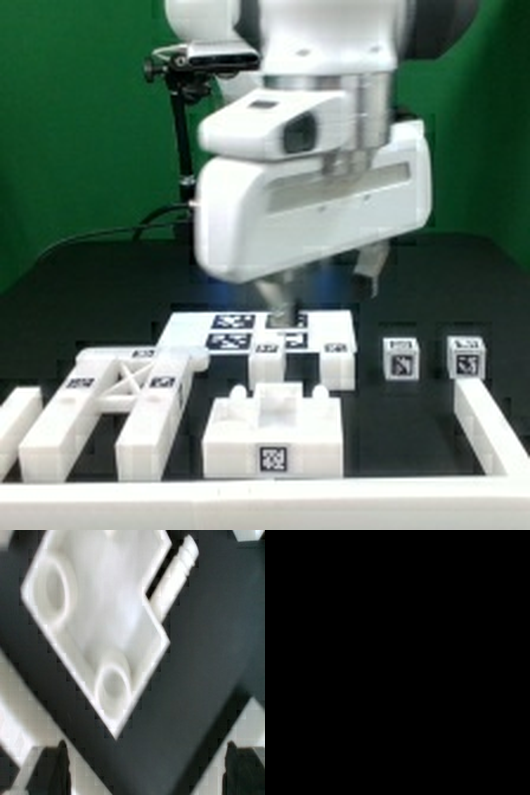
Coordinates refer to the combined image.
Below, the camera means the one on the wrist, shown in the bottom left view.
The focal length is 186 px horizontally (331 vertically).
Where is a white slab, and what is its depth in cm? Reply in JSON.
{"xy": [100, 619], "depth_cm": 18.3}
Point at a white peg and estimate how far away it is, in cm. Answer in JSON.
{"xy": [175, 572], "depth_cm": 16.0}
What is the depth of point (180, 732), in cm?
20.5
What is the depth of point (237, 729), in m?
0.195
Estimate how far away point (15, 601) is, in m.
0.180
